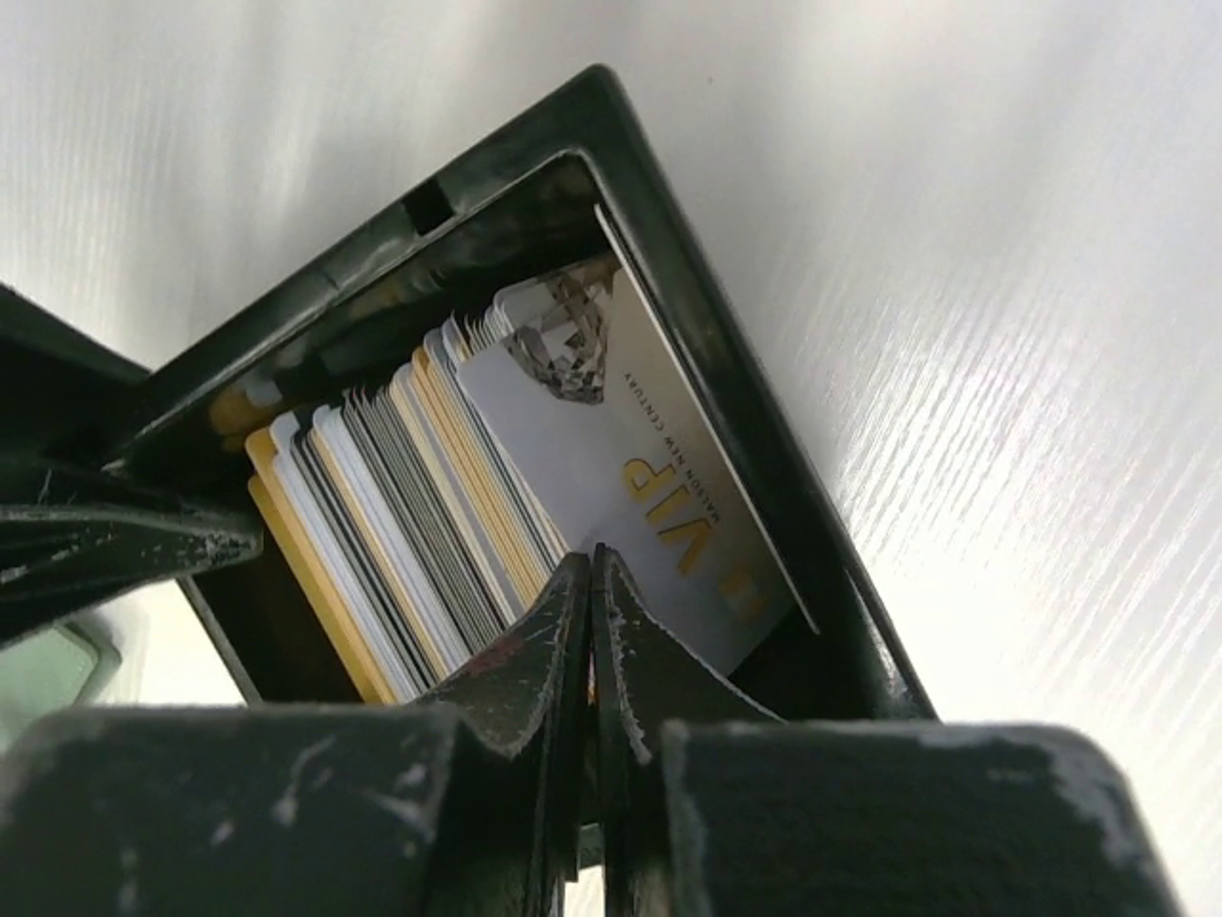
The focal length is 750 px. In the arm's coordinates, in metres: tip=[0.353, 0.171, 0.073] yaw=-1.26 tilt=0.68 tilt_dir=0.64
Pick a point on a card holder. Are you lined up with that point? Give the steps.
Card holder: pixel (562, 190)
Going straight down, the gripper lands at: (648, 489)
Gap right in the picture ≈ -0.006 m
Gap up in the picture ≈ 0.071 m
Picture right, in the arm's axes = (cos(yaw), sin(yaw)) = (cos(-1.26), sin(-1.26)) = (0.306, -0.952)
Picture up, in the arm's axes = (-sin(yaw), cos(yaw)) = (0.952, 0.306)
Move = gap right * picture right + gap up * picture up = -0.006 * (0.306, -0.952) + 0.071 * (0.952, 0.306) = (0.066, 0.027) m
Target = tip + move = (0.353, 0.171) + (0.066, 0.027) = (0.419, 0.198) m
Distance to move = sqrt(0.066^2 + 0.027^2) = 0.071 m
Lined up (within 0.02 m)? 0.071 >= 0.02, so no
